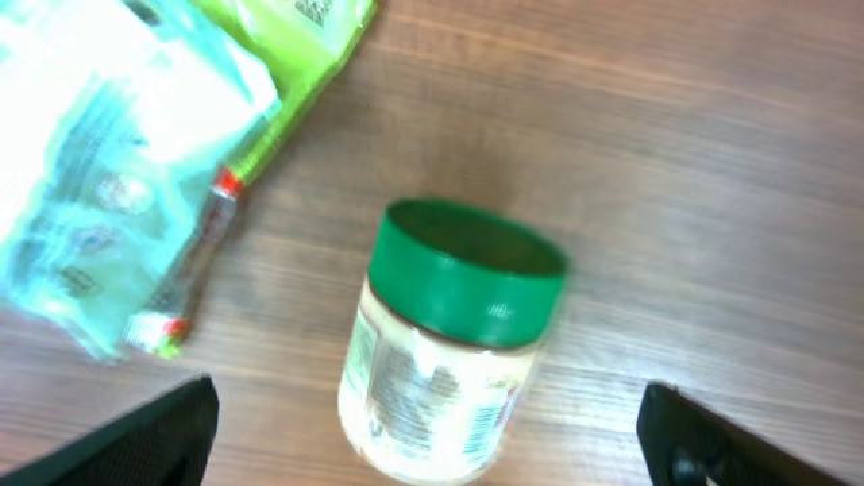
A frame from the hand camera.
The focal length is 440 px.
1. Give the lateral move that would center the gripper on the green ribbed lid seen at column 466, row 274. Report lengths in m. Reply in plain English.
Centering the tool tip on the green ribbed lid seen at column 466, row 274 calls for a sideways translation of 0.011 metres right.
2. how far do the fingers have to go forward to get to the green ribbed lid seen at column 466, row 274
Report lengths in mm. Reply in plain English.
Counting only the direction the gripper points, the green ribbed lid seen at column 466, row 274 is ahead of the jaw tips by 36 millimetres.
